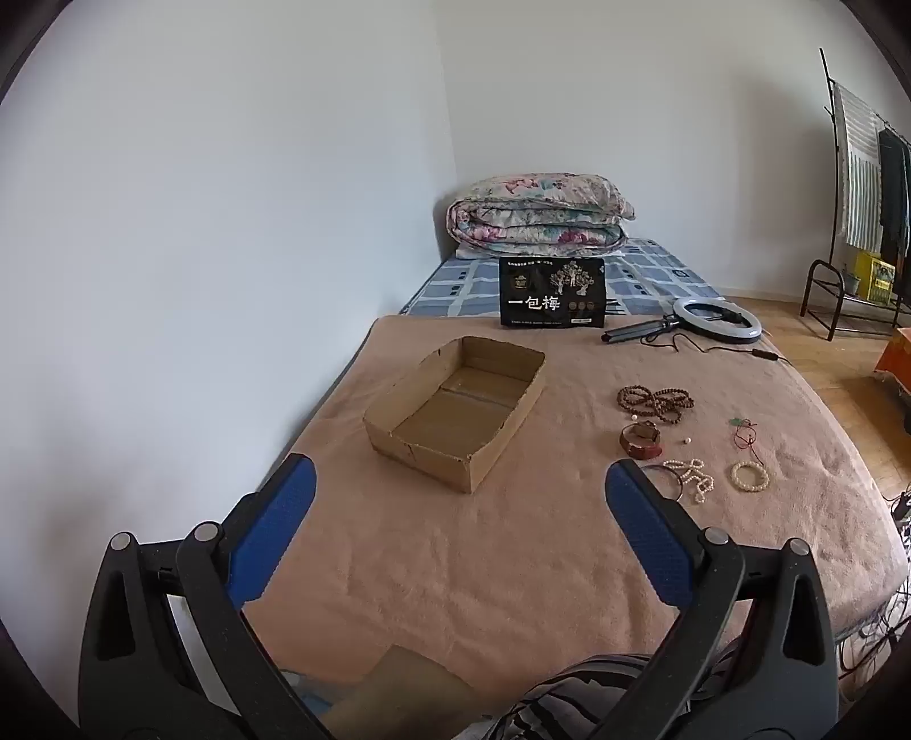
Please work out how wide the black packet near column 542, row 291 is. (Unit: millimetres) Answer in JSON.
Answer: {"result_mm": 151}
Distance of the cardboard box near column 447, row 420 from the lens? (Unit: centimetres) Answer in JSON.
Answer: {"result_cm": 51.7}
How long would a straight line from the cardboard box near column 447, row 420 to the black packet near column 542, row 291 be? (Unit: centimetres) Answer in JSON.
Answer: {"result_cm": 37.3}
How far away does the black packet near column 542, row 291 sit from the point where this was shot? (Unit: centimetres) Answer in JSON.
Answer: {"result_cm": 72.9}
